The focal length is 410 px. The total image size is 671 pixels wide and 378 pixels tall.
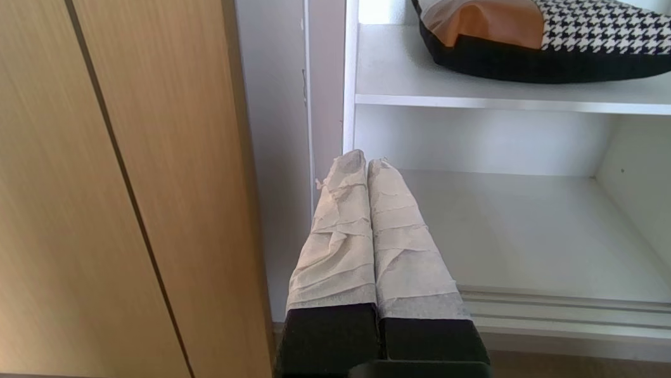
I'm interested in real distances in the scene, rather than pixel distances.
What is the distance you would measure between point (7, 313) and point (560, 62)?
100.0 centimetres

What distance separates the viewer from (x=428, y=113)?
1198mm

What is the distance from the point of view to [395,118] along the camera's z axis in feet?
4.001

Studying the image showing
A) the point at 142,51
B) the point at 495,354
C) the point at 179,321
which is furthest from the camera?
the point at 495,354

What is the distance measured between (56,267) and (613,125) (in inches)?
52.79

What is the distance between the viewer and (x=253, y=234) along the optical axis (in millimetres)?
548

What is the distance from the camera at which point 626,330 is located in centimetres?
89.2

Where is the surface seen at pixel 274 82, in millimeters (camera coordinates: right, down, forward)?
(-87, -148, 570)

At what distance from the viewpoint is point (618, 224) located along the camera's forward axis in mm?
1094

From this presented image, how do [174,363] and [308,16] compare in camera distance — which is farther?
[174,363]

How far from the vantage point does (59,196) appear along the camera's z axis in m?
0.499

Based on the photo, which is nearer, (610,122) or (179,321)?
(179,321)

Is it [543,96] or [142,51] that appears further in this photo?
[543,96]

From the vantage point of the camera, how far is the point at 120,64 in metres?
0.407

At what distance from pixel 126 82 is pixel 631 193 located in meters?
1.171

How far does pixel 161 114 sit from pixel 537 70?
61.2 cm

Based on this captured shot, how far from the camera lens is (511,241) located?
1.080 m

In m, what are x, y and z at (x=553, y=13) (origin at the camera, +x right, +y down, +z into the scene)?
(0.363, -0.293, 0.688)

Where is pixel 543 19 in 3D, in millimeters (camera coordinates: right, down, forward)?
(341, -278, 679)

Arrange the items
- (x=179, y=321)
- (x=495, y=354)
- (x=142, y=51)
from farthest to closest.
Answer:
(x=495, y=354)
(x=179, y=321)
(x=142, y=51)

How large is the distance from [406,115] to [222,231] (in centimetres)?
81.3

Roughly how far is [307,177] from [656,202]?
2.805 feet

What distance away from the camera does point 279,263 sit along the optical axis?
2.587 feet
